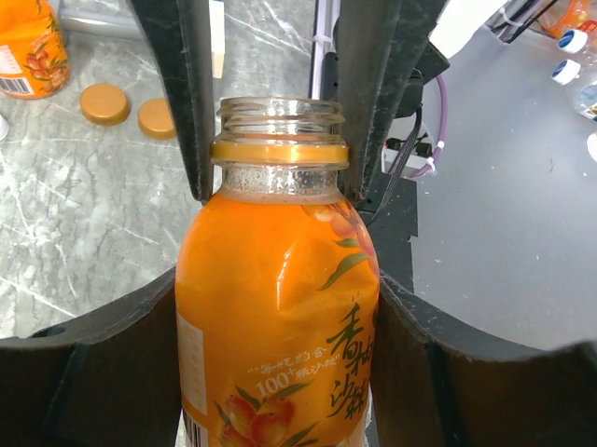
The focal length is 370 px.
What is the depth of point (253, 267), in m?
0.087
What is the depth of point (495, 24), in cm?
55.3
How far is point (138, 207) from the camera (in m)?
0.311
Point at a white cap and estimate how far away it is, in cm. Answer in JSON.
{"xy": [564, 74], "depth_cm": 50.4}
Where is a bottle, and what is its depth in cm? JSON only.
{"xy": [278, 270], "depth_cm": 8.6}
